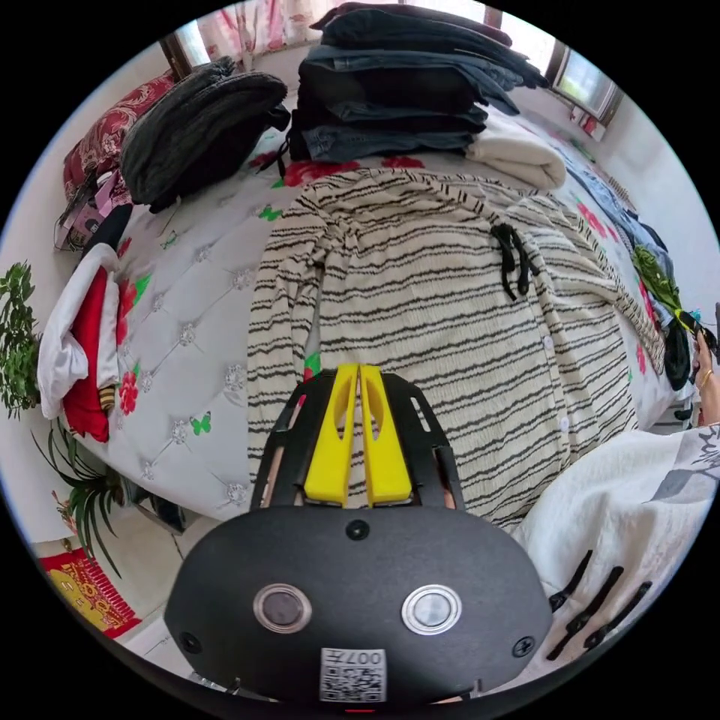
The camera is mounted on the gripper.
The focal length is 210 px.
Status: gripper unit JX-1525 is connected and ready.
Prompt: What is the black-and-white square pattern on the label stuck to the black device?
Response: A QR code.

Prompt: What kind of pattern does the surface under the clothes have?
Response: It is a pale surface printed with red flowers and green butterflies.

Prompt: Estimate how far from the lens the black white striped long sleeve located at [442, 315] is. Use a full sentence.
Response: As far as I can tell, the black white striped long sleeve located at [442, 315] is 9.2 in from the camera.

Prompt: Tell me how far into the scene the bed located at [202, 300] sits, measured from the camera. Use a full sentence.
Response: The bed located at [202, 300] appears at a camera distance of 10.3 in.

Prompt: Please tell me the depth of the spot located at [507, 239] as seen from the camera. Use a full sentence.
Response: As far as I can tell, the spot located at [507, 239] is 9.3 in from the camera.

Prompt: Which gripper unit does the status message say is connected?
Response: The connected gripper unit is JX-1525.

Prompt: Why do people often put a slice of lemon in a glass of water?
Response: It gives the water a fresh, slightly sour flavour.

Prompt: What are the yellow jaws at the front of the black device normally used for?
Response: They are used for gripping and picking things up.

Prompt: What is the depth value of pixel [363, 241]? Use a full sentence.
Response: Seen from the camera, pixel [363, 241] lies at a depth of 10.1 in.

